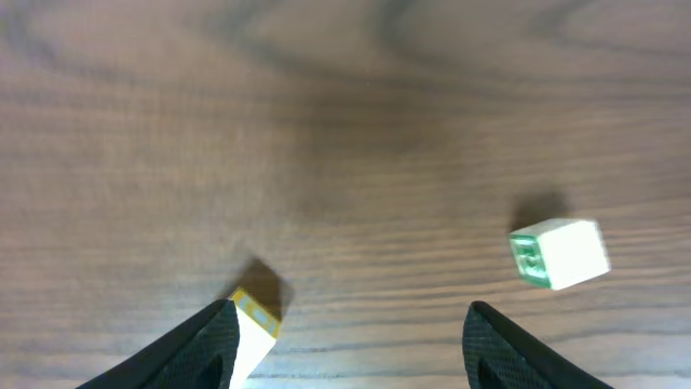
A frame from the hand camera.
Prompt: Looking at the photo, should the gripper move up or down to increase its distance from the block at pixel column 260, row 325?
(A) down
(B) up
Response: (B) up

Prompt: The block at pixel column 260, row 325 is where the cube at pixel column 557, row 246 has to end up. Which way does it move, left or right?
(A) left
(B) right
Response: (A) left

Prompt: i'm wondering: would 0.2 m forward leave the fingertips short of the cube at pixel column 557, row 246?
(A) Yes
(B) No
Response: (B) No

Prompt: To bring the cube at pixel column 557, row 246 over to the block at pixel column 260, row 325, does the robot need to move it down or up in the image?
(A) down
(B) up
Response: (A) down

Prompt: Does forward motion of 0.04 m put the gripper's fingertips on the near side of the point level with the block at pixel column 260, row 325?
(A) No
(B) Yes
Response: (B) Yes

